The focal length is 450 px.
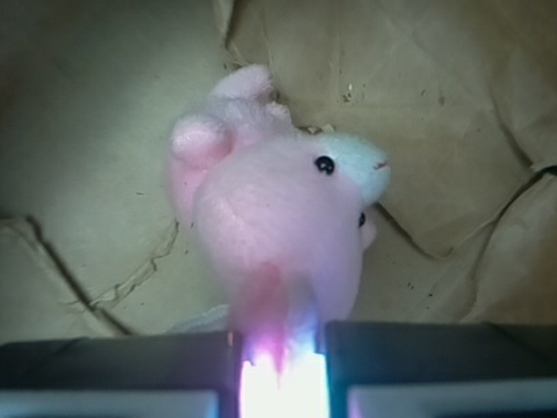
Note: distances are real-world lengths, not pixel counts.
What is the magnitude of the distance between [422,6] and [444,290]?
0.362 feet

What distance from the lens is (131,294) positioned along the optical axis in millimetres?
166

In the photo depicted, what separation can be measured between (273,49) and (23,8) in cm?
8.6

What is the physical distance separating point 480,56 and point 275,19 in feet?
0.264

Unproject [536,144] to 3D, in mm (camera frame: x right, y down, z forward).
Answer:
(96, -24, 165)

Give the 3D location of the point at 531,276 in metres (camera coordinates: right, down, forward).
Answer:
(0.094, 0.025, 0.164)

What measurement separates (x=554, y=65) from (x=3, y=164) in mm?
201

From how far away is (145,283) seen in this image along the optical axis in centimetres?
16.7

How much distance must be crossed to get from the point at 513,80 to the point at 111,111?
15.1 cm

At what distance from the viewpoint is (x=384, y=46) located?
17.3 cm

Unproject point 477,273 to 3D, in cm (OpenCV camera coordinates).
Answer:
(8.0, 2.6, 17.9)

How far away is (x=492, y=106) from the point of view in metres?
0.178

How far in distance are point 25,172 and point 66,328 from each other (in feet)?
0.197

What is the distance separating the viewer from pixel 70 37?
0.155 m

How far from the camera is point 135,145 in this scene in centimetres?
16.6

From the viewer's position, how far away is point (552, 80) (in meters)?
0.156

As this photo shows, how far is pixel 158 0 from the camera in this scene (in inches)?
6.40

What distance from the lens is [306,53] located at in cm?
16.8
